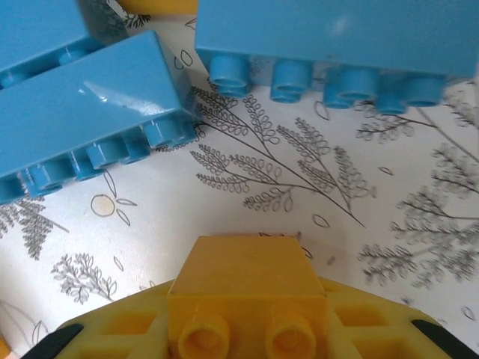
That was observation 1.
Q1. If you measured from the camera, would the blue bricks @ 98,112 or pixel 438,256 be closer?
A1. blue bricks @ 98,112

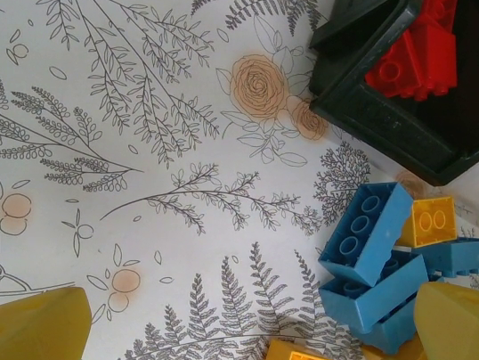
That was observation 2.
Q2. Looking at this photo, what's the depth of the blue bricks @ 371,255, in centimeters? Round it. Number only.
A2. 20

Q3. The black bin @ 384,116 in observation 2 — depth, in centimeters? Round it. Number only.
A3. 20

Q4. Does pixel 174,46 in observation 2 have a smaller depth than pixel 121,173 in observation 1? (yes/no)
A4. No.

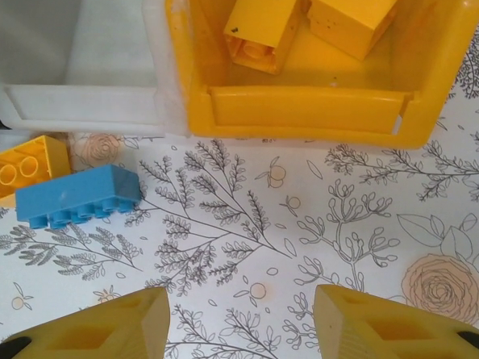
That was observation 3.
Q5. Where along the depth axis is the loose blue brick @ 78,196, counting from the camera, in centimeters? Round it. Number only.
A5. 18

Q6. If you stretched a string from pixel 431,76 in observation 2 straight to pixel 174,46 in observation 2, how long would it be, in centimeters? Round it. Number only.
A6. 17

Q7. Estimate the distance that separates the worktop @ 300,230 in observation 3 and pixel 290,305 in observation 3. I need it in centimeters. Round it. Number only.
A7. 4

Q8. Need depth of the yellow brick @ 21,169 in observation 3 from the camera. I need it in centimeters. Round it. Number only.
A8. 20

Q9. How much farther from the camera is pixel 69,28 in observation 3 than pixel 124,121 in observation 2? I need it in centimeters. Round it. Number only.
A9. 6

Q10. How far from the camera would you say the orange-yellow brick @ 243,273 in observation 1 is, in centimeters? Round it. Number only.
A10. 7

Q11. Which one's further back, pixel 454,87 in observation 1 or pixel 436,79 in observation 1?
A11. pixel 454,87 in observation 1

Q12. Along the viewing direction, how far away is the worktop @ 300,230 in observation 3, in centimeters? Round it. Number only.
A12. 18

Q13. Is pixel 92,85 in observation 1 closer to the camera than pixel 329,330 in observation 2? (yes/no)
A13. Yes.

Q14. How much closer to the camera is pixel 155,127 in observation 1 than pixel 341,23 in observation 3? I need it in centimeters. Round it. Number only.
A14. 10

